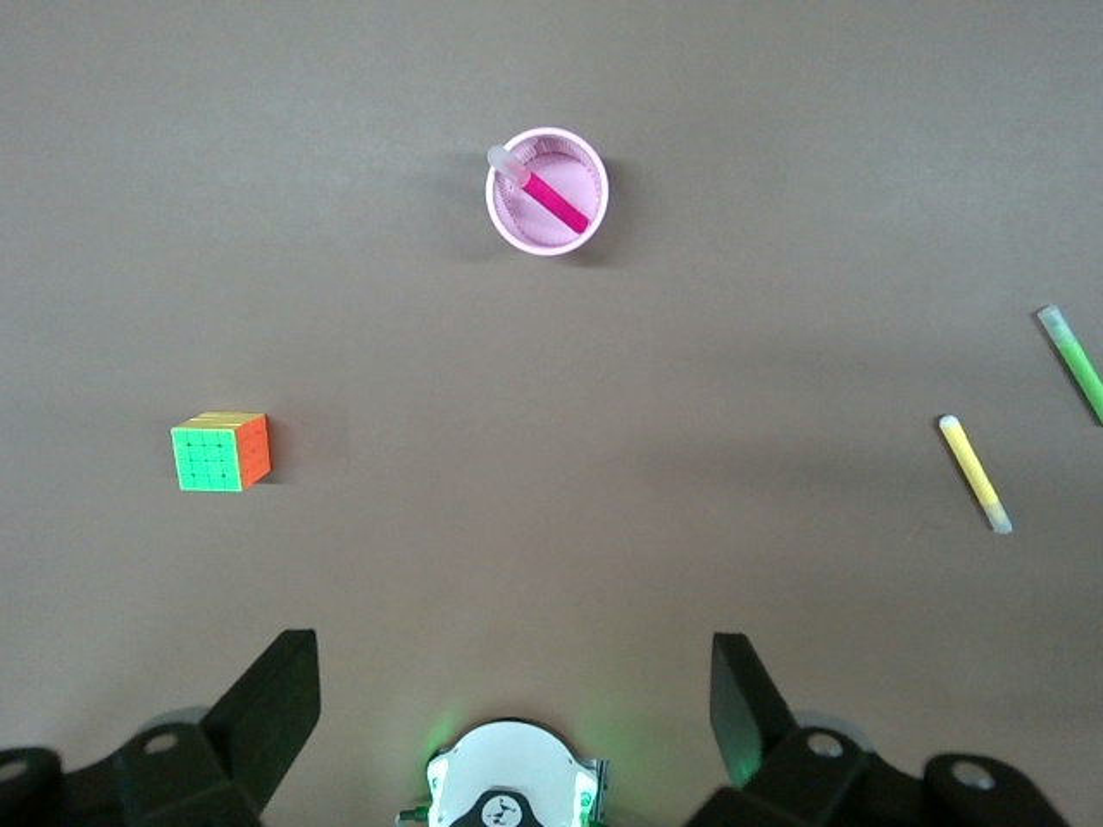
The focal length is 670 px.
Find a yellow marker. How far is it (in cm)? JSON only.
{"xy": [952, 429], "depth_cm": 60.8}
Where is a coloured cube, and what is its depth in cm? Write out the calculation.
Location: (219, 448)
Edges: (221, 412), (221, 490)
Span in the image = 490 - 412 = 78 px
Actual span ≈ 7.3 cm
Depth = focal length · actual span / span in the image = 670 · 7.3 / 78 = 62.7 cm
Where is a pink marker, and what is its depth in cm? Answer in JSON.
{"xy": [500, 155], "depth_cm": 46.7}
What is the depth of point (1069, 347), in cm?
58.2
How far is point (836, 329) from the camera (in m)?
0.60
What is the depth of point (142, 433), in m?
0.66
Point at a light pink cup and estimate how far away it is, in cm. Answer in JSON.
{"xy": [548, 150], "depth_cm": 54.0}
